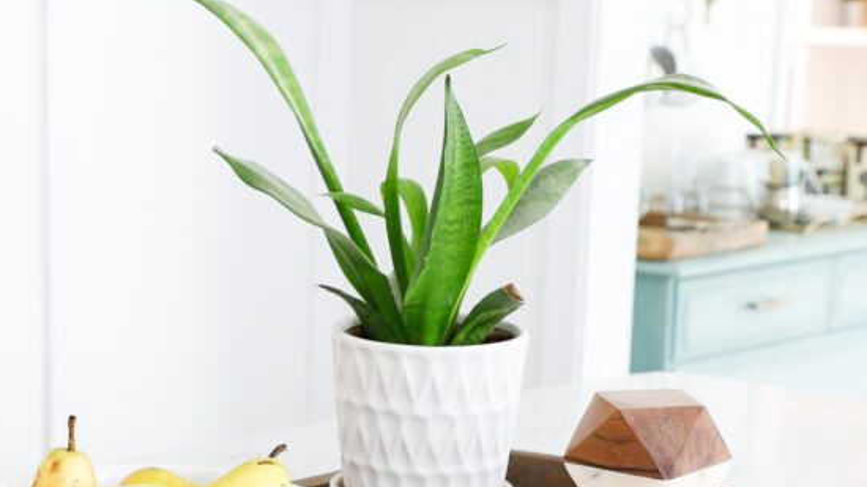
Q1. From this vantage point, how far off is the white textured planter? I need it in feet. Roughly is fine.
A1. Looks like 6 ft.

